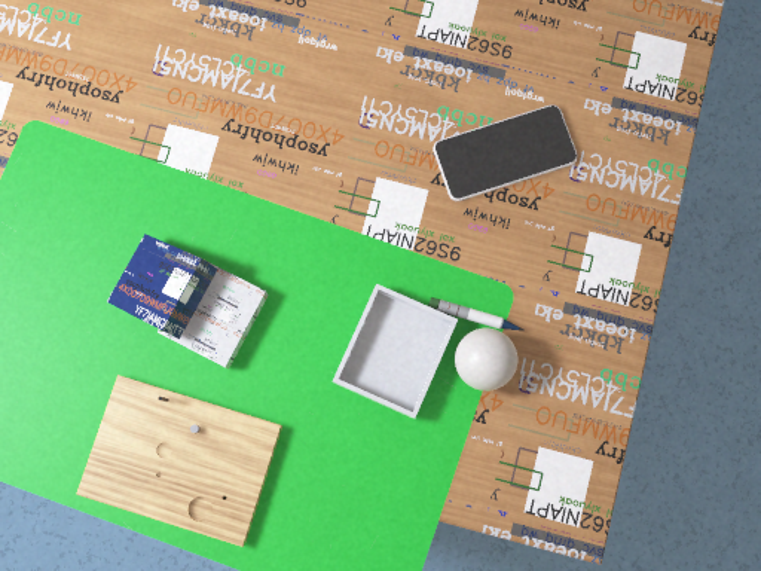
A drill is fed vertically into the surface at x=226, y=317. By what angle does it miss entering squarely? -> 0°
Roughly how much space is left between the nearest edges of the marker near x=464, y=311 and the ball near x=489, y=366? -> 14 mm
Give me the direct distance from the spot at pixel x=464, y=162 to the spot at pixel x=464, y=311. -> 171 mm
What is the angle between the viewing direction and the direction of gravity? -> 10°
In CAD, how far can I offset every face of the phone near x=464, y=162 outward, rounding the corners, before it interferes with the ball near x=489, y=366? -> 152 mm
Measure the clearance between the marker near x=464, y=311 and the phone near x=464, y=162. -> 114 mm
